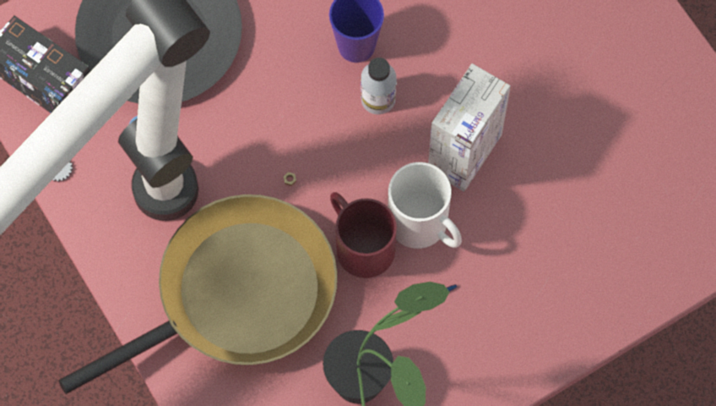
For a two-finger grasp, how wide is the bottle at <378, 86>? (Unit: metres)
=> 0.05 m.
